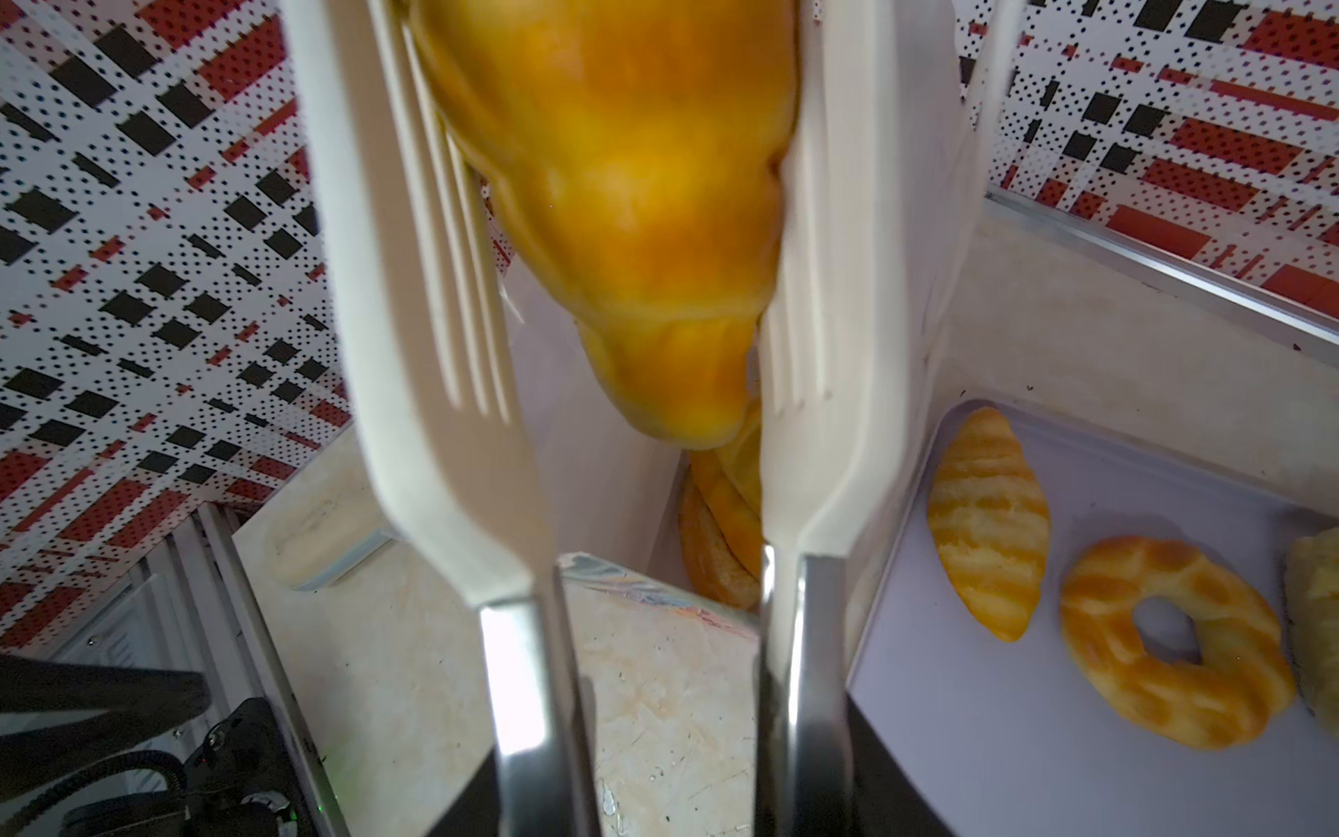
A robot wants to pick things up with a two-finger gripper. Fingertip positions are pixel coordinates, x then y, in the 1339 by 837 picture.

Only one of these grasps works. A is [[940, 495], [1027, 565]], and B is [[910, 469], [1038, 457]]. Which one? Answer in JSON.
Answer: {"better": "B", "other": "slips"}

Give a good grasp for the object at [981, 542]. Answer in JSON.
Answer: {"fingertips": [[912, 520], [1052, 514]]}

